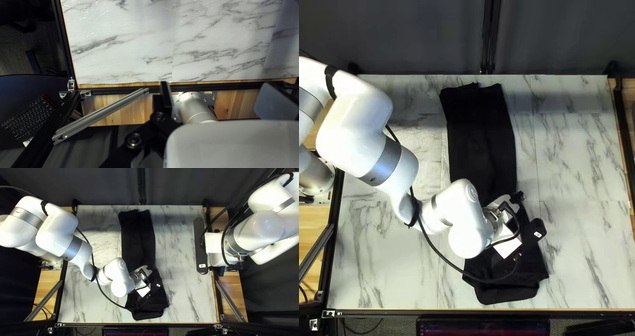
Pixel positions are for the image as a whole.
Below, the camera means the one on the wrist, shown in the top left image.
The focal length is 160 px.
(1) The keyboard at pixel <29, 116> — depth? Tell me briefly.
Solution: The camera is 76.6 centimetres from the keyboard at pixel <29, 116>.
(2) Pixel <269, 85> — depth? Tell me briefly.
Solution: The camera is 13.3 centimetres from pixel <269, 85>.
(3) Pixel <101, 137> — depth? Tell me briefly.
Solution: The camera is 101.7 centimetres from pixel <101, 137>.
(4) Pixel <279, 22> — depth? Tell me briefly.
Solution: The camera is 49.4 centimetres from pixel <279, 22>.
